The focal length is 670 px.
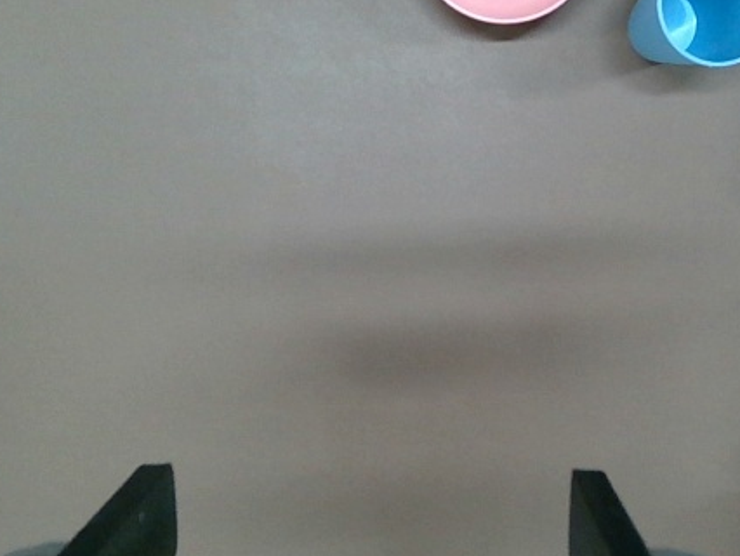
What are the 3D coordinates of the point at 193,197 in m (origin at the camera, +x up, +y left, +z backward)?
(0.066, 0.142, -0.556)

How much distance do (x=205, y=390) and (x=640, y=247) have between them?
38.4 cm

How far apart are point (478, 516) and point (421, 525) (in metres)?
0.051

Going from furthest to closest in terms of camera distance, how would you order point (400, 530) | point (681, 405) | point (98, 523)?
1. point (400, 530)
2. point (681, 405)
3. point (98, 523)

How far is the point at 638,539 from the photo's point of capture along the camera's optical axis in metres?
0.119

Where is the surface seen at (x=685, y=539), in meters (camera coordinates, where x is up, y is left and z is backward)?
(-0.234, -0.282, -0.590)

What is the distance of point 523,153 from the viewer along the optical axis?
1.742 ft

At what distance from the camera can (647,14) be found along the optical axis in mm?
439

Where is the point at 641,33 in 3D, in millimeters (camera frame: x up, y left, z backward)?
(178, -199, -467)

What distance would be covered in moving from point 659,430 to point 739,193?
21.2 cm

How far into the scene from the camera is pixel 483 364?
0.569 meters

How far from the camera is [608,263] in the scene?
54.4cm

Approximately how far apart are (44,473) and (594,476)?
0.593 m

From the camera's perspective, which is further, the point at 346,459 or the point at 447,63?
the point at 346,459

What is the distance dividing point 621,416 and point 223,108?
421mm

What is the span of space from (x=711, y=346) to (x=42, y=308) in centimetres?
56.5

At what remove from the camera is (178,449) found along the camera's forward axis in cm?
60.2

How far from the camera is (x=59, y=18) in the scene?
1.754ft

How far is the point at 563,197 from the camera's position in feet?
1.759

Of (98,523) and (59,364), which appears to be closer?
(98,523)

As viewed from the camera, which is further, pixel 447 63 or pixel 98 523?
pixel 447 63

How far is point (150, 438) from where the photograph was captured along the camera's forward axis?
602 millimetres

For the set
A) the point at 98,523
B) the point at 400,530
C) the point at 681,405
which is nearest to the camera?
the point at 98,523
